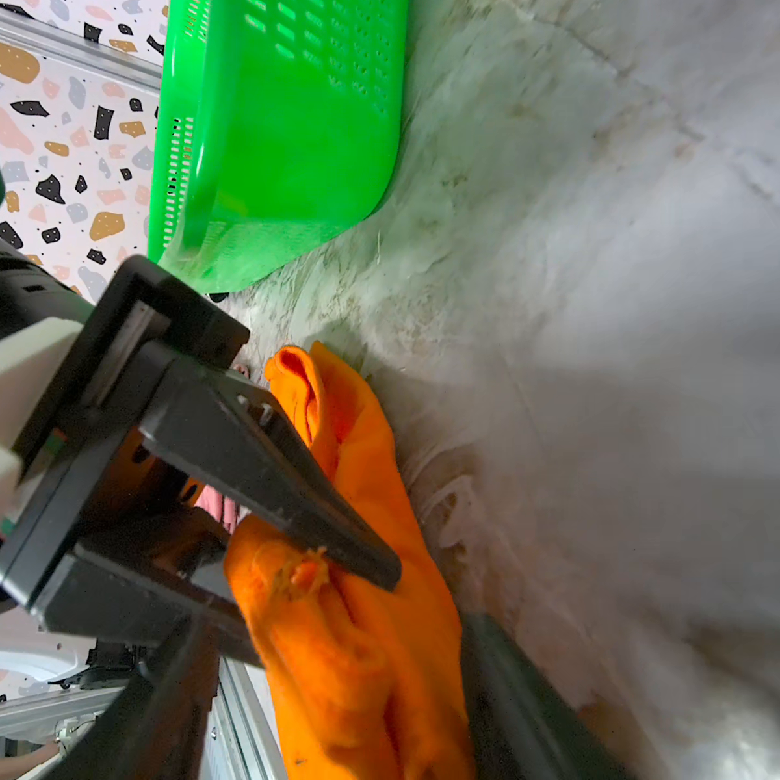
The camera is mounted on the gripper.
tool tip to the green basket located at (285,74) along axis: 133 mm
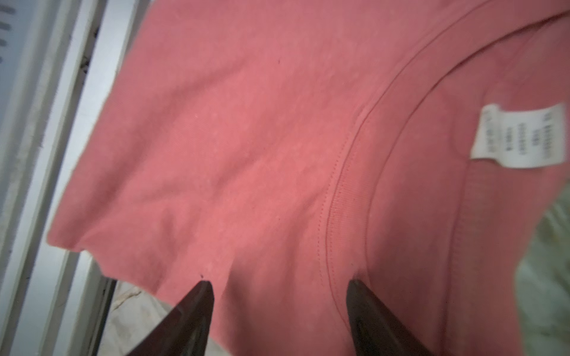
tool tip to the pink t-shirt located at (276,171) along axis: 37 mm
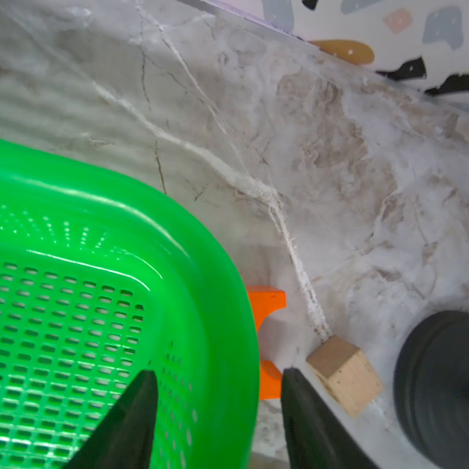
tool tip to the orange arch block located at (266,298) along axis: 65 mm
